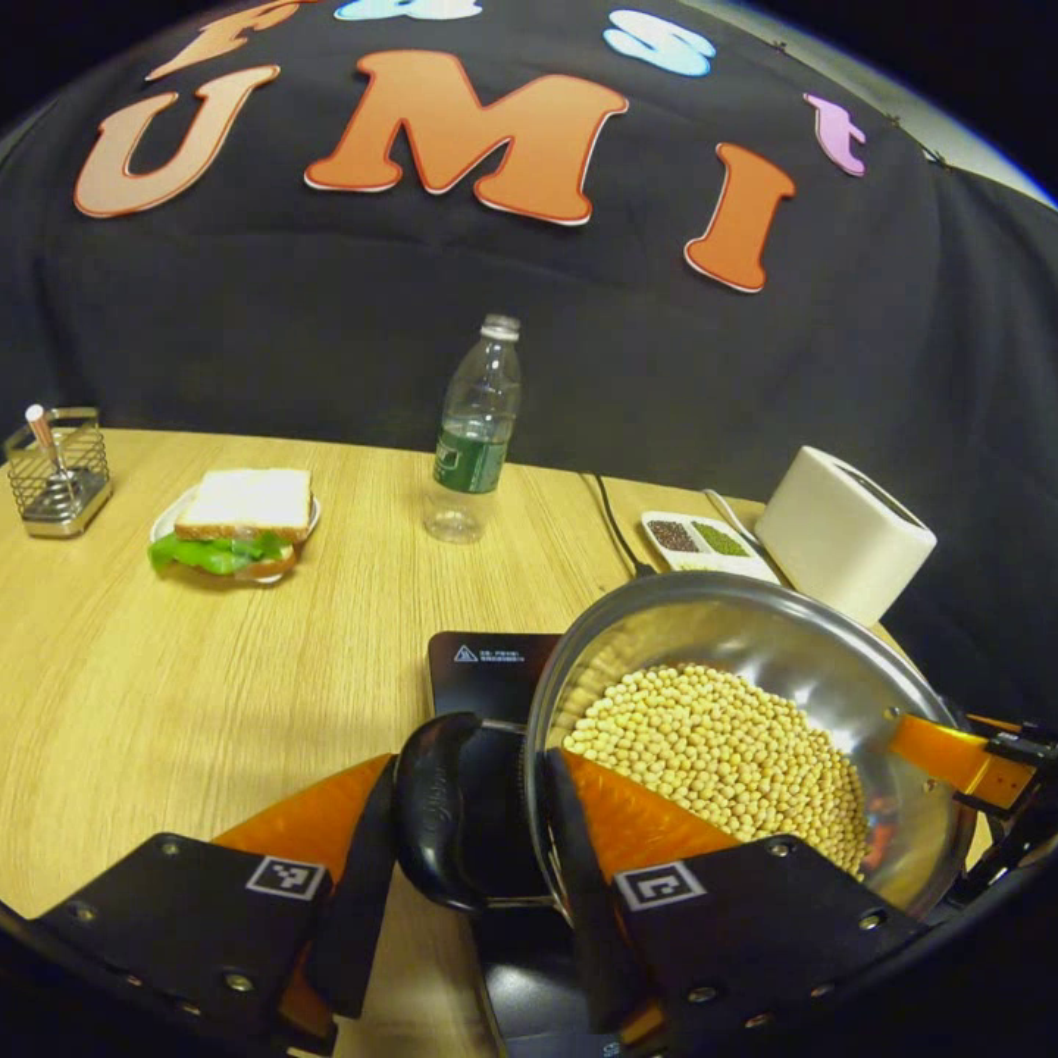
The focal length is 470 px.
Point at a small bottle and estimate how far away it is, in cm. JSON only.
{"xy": [485, 384], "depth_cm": 35.3}
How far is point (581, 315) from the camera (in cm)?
47.8
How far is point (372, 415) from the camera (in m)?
0.579
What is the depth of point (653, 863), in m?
0.073
